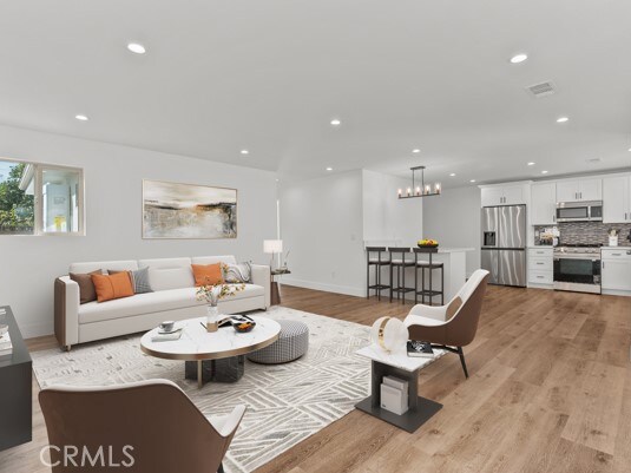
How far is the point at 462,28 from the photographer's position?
84.5 inches

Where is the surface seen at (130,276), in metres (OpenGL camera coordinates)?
(-2.46, -0.53, -4.42)

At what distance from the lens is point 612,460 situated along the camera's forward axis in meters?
1.78

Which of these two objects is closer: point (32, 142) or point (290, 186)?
point (32, 142)

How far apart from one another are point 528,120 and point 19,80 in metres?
5.22

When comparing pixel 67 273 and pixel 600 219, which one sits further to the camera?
pixel 600 219

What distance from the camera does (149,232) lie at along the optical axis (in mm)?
5243

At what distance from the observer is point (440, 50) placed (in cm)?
239

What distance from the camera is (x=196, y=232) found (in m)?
5.74

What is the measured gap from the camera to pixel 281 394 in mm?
2594

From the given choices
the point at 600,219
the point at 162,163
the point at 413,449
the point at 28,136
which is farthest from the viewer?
the point at 600,219

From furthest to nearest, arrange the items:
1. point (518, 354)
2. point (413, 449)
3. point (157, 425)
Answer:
point (518, 354), point (413, 449), point (157, 425)

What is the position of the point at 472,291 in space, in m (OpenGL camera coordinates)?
(1.38, -0.49, -2.82)

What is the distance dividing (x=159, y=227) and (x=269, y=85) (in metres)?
3.39

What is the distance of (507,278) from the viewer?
7.63 m

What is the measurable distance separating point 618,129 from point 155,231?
22.1ft

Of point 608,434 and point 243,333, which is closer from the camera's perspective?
point 608,434

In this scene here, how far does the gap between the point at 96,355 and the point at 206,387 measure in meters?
1.57

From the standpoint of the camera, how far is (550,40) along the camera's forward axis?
88.9 inches

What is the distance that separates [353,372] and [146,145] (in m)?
4.32

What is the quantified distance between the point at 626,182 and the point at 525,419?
6791 millimetres

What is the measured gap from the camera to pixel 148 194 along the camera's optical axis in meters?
5.22

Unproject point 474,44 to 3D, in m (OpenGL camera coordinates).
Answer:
(1.15, 1.38, -2.31)
